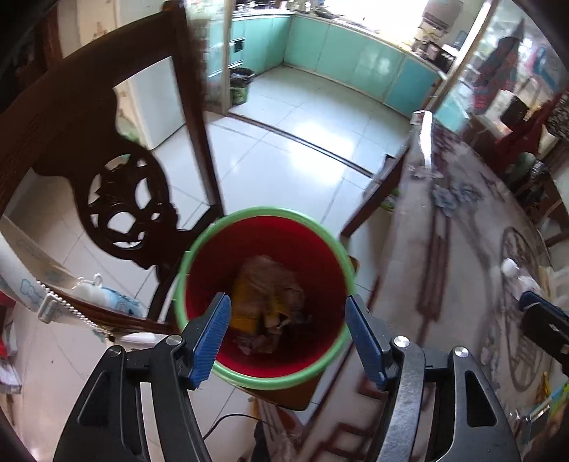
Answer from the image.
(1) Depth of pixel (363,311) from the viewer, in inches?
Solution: 3.7 inches, roughly.
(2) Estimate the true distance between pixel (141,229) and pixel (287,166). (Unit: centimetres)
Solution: The distance is about 108.5 centimetres.
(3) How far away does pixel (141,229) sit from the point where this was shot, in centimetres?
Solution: Roughly 30.1 centimetres.
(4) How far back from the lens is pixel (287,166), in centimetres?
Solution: Approximately 126.8 centimetres.
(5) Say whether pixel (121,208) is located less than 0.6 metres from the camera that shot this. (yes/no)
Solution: yes
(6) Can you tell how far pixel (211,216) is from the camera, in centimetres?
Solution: Maybe 51.4 centimetres.
